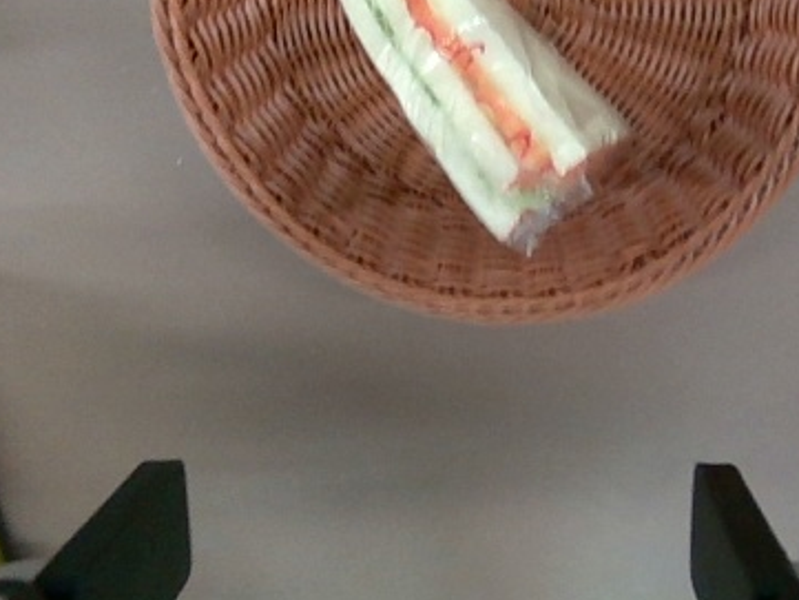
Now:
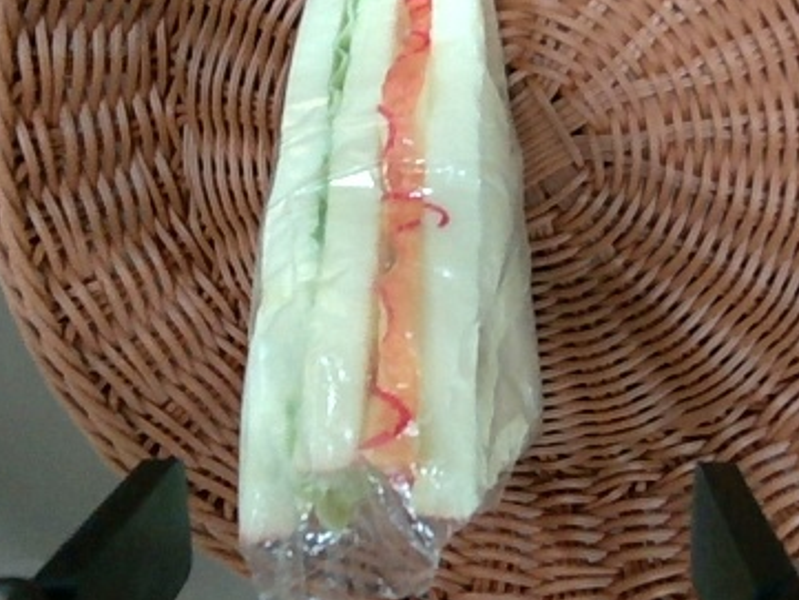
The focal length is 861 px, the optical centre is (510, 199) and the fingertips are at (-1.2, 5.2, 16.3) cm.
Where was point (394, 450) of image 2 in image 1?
[533, 152]
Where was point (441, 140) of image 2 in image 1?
[453, 15]
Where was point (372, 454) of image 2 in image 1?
[525, 161]
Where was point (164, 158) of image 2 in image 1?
[340, 151]
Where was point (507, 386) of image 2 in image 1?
[577, 104]
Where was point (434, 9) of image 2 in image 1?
out of view
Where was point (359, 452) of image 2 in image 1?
[519, 165]
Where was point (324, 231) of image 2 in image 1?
[434, 94]
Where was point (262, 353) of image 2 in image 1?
[449, 164]
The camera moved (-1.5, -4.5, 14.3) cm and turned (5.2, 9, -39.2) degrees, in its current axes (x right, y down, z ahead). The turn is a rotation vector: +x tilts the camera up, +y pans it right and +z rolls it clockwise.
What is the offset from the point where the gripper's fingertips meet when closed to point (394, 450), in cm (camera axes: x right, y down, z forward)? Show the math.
In image 1: (533, 152)
Lens distortion: small
Without the rotation = (533, 152) rotated by (-5.2, -9, 39.2) degrees = (406, 205)
Shift in y = 205 - 450 = -245 px
Pixels from centre = 205 - 199 = 6 px
Depth = (focal length * move down - pixels from centre * move ahead) / shift = (861 * (-4.5) - 6 * 14.3) / (-245) = (-3874.5 - 85.8) / (-245) = -3960.3 / (-245) = 16.2 cm
Right of the camera = (x - centre x) * depth / focal length = (394 - 510) * 16.2 / 861 = -2.2 cm
Down from the camera = (y - centre y) * depth / focal length = (450 - 199) * 16.2 / 861 = 4.7 cm
From the fingertips = (right, down, depth) - fingertips = (-2.2, 4.7, 16.2) - (-1.2, 5.2, 16.3) = (-1.0, -0.5, -0.1) cm
If I closed now, would that point be between the fingertips? yes
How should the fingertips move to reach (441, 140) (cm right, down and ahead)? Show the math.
In image 1: (453, 15)
Lens distortion: small
Without the rotation = (453, 15) rotated by (-5.2, -9, 39.2) degrees = (431, 49)
Shift in y = 49 - 140 = -91 px
Pixels from centre = 49 - 199 = -150 px
Depth = (focal length * move down - pixels from centre * move ahead) / shift = (861 * (-4.5) - (-150) * 14.3) / (-91) = (-3874.5 - (-2145)) / (-91) = -1729.5 / (-91) = 19.0 cm
Right of the camera = (x - centre x) * depth / focal length = (441 - 510) * 19.0 / 861 = -1.5 cm
Down from the camera = (y - centre y) * depth / focal length = (140 - 199) * 19.0 / 861 = -1.3 cm
From the fingertips = (right, down, depth) - fingertips = (-1.5, -1.3, 19.0) - (-1.2, 5.2, 16.3) = (-0.3, -6.5, 2.7) cm
If I closed now, would that point be between the fingertips? no
